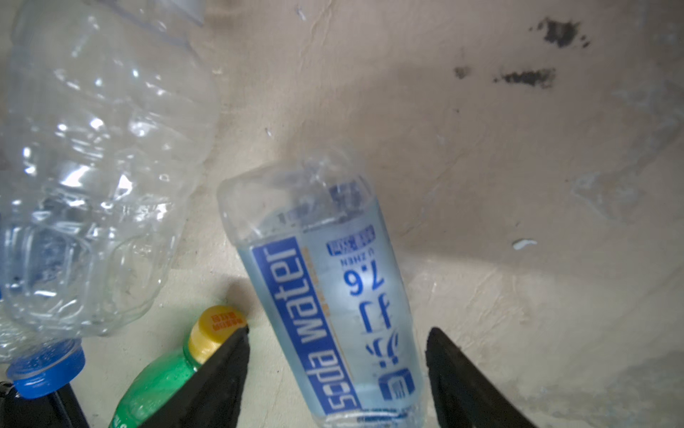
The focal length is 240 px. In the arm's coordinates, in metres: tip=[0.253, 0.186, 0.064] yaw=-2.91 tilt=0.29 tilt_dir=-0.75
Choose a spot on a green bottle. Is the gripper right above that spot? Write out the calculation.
Green bottle: pixel (162, 378)
Going straight down, the gripper lands at: (335, 349)
Error right in the picture ≈ -0.104 m
Error up in the picture ≈ -0.048 m
Picture right, in the arm's axes = (cos(yaw), sin(yaw)) = (cos(-2.91), sin(-2.91)) = (-0.973, -0.230)
Picture up, in the arm's axes = (-sin(yaw), cos(yaw)) = (0.230, -0.973)
Move = error right × picture right + error up × picture up = -0.104 × (-0.973, -0.230) + (-0.048) × (0.230, -0.973) = (0.090, 0.071) m
New position = tip + move = (0.253, 0.186) + (0.090, 0.071) = (0.343, 0.257) m
Distance to move = √(0.090² + 0.071²) = 0.115 m
Lined up (within 0.02 m)? 0.115 ≥ 0.02, so no
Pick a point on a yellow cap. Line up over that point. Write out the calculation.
Yellow cap: pixel (222, 320)
Going straight down, the gripper lands at: (335, 349)
Error right in the picture ≈ -0.074 m
Error up in the picture ≈ -0.021 m (measured in the arm's xy plane; from this camera angle, the point appears above the landing spot)
Picture right, in the arm's axes = (cos(yaw), sin(yaw)) = (cos(-2.91), sin(-2.91)) = (-0.973, -0.230)
Picture up, in the arm's axes = (-sin(yaw), cos(yaw)) = (0.230, -0.973)
Move = error right × picture right + error up × picture up = -0.074 × (-0.973, -0.230) + (-0.021) × (0.230, -0.973) = (0.067, 0.037) m
New position = tip + move = (0.253, 0.186) + (0.067, 0.037) = (0.320, 0.223) m
Distance to move = √(0.067² + 0.037²) = 0.077 m
Already lined up (within 0.02 m)? 0.077 ≥ 0.02, so no
